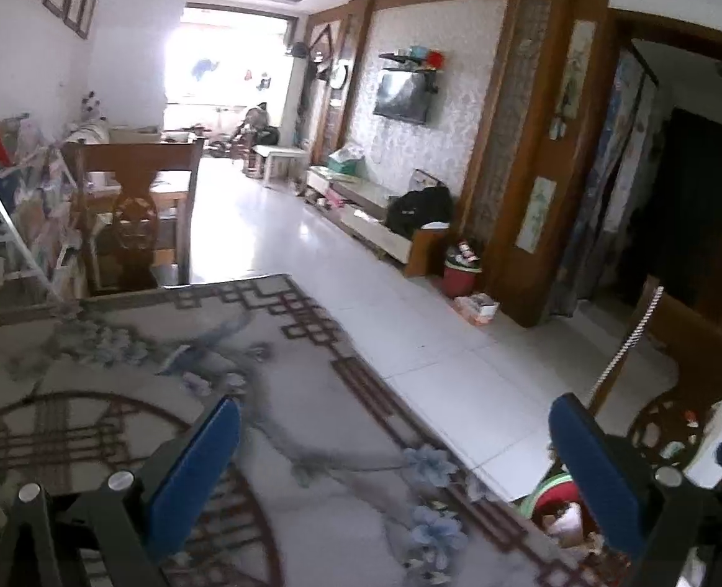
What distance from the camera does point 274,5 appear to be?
3827 millimetres

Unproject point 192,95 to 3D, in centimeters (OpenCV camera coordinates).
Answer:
(-227.6, -255.9, 419.5)

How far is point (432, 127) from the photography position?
286.6cm

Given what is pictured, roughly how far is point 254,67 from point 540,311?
4.67 m

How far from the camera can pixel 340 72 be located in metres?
3.76

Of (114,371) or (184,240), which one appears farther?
(184,240)

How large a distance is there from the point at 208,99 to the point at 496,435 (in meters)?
5.04

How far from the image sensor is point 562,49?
1.77 meters

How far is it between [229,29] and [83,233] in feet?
14.86

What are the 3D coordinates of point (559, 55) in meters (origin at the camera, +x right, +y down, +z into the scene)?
(1.190, -1.480, 1.788)

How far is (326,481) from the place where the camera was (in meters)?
0.37

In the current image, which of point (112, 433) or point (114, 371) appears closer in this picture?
point (112, 433)

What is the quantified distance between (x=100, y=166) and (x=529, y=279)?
233.2 centimetres

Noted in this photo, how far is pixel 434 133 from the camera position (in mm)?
2850

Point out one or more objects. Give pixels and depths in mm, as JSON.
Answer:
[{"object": "little trash", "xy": [566, 521], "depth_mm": 454}, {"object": "bin", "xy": [547, 490], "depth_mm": 470}, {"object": "patterned tabletop", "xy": [336, 521], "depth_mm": 324}]

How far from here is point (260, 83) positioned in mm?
4604

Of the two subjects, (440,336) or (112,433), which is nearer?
(112,433)

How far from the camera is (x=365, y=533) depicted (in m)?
0.32
